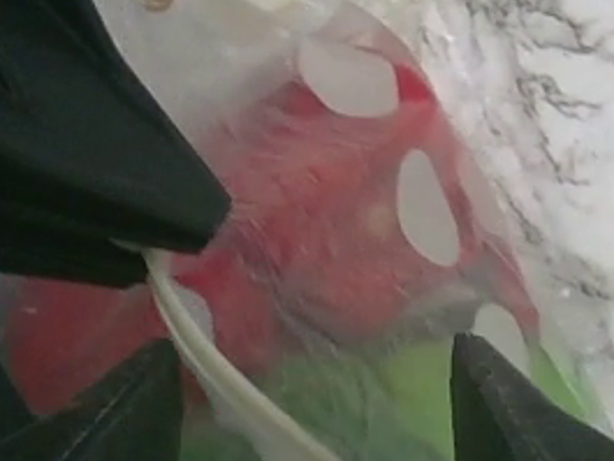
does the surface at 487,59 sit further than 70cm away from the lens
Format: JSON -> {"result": false}
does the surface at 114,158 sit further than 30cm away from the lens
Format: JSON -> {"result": false}
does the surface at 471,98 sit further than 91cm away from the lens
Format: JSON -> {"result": false}
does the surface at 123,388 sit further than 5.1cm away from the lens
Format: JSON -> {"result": true}
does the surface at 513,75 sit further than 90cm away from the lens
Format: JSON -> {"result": false}
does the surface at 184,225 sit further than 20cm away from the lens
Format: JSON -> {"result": false}
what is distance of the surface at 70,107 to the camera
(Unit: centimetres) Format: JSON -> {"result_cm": 12.1}
